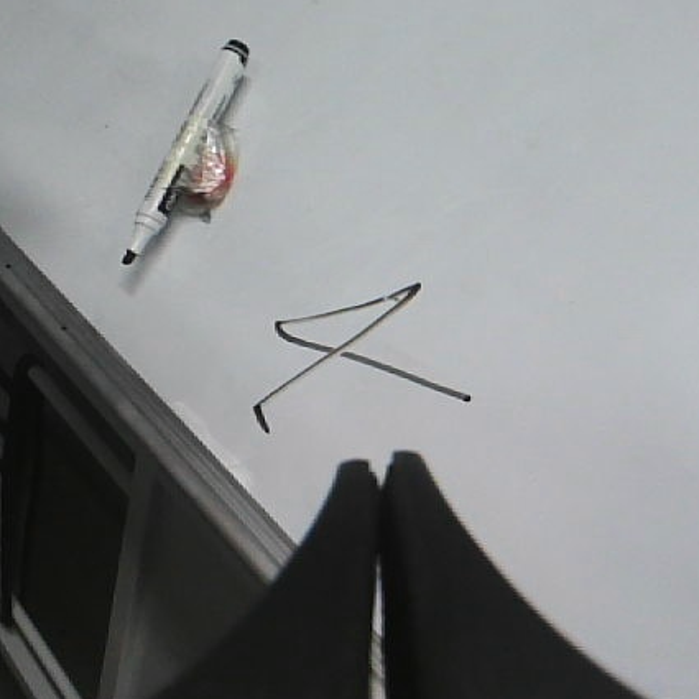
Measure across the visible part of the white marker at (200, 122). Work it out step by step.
Physical span ≈ 13.9 cm
Edges: (127, 264), (242, 43)
Span in the image = √((242 − 127)² + (264 − 43)²) = 249 px
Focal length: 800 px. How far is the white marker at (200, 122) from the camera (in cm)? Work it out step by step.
Depth = focal length × physical span ÷ span in the image = 800 × 13.9 ÷ 249 = 44.7 cm
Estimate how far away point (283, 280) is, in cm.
39.4
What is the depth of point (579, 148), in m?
0.378
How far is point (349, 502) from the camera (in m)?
0.097
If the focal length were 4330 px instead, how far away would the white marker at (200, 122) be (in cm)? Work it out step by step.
Depth = focal length × physical span ÷ span in the image = 4330 × 13.9 ÷ 249 = 241.7 cm
